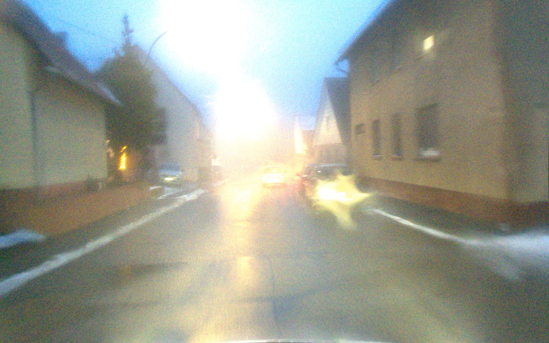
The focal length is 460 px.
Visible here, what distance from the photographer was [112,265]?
767cm

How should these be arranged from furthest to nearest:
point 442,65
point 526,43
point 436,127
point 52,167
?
point 436,127, point 442,65, point 52,167, point 526,43

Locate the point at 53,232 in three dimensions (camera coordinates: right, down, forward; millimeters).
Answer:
(-5080, 1372, 10413)

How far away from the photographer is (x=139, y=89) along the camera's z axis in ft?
62.4

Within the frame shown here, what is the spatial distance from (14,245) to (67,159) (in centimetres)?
351

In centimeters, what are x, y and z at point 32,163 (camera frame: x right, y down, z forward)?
(-536, -10, 1002)

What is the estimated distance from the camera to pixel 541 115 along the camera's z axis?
9.26 meters

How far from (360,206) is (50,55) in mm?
10291

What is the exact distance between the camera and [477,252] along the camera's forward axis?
8.20m

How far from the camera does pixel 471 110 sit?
37.1 feet

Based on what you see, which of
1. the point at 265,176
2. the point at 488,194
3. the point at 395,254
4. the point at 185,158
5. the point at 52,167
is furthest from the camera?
the point at 185,158

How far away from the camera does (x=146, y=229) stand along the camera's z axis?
39.8ft

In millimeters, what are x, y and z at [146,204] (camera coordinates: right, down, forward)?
(-5585, 1427, 19505)

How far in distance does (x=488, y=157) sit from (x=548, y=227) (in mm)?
2107

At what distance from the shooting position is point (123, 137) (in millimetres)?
19477

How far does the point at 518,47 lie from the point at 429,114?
5.23 metres

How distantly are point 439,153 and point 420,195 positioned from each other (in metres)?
1.87

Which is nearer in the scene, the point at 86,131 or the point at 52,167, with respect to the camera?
the point at 52,167

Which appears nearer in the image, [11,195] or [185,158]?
[11,195]

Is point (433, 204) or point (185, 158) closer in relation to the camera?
point (433, 204)

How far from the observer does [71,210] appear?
1173cm

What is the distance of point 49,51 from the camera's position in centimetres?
1011

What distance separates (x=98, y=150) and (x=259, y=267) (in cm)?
1141
